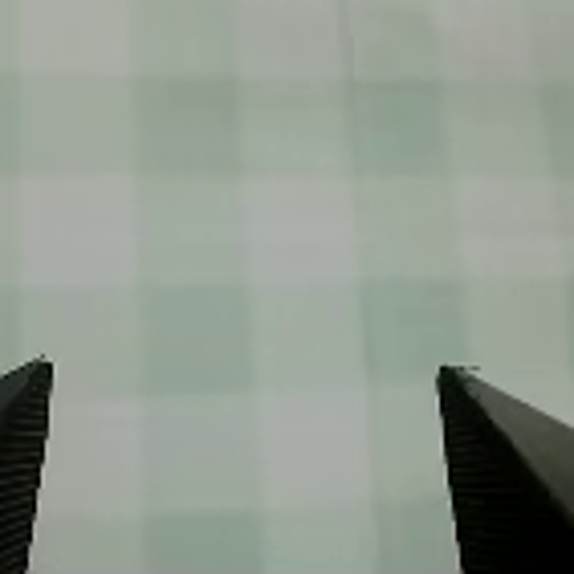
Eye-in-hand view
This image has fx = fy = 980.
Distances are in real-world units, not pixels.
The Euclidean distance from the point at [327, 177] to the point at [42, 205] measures 101 mm.
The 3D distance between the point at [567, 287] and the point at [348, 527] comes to 120 mm.
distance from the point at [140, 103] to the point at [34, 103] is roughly 37 mm
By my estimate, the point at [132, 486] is 321 mm from the camera.
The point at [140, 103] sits 345 mm from the camera.
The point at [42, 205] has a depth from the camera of 332 mm.
